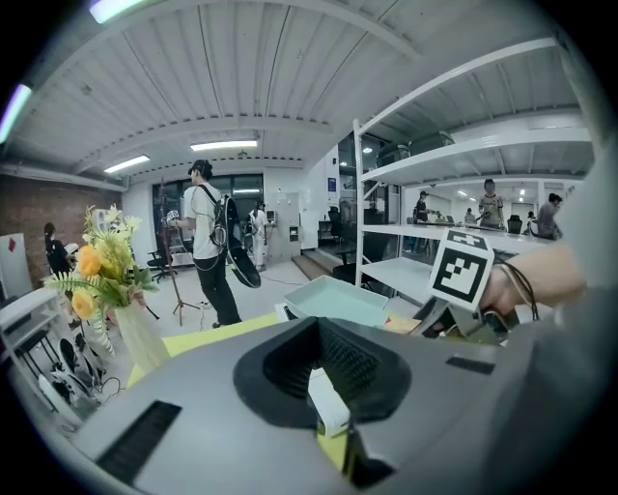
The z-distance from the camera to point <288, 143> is 2.90 m.
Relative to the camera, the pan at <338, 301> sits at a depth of 0.36 m.
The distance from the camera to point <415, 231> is 0.74 m.
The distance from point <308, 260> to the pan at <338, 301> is 3.17 m.
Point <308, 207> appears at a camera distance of 4.17 m.
